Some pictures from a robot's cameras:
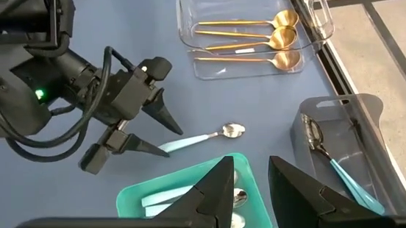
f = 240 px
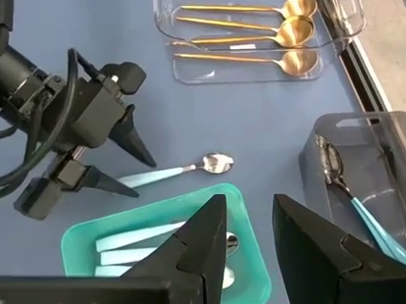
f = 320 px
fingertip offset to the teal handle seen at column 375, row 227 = Right by 0.171m / down by 0.160m / forward by 0.236m
